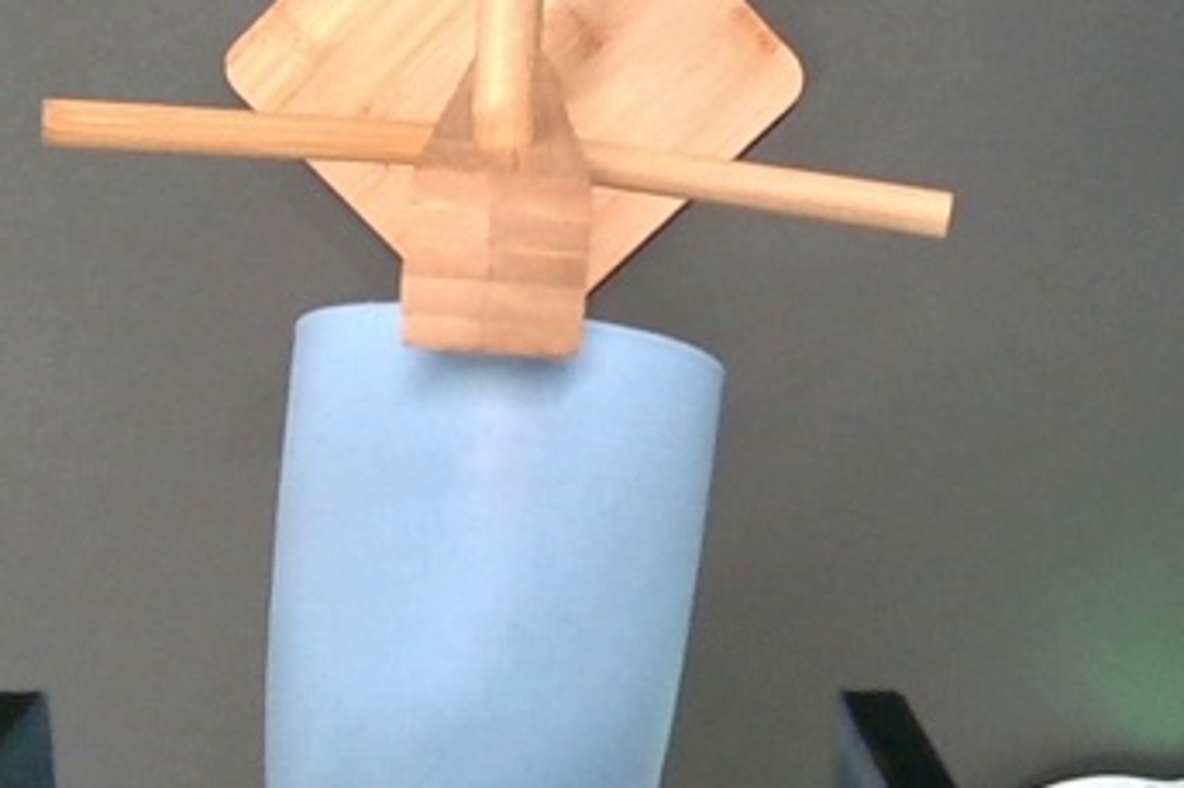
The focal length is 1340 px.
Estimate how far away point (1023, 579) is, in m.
0.554
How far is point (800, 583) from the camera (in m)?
0.555
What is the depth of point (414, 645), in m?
0.200
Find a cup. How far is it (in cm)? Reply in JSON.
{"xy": [490, 514], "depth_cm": 19.8}
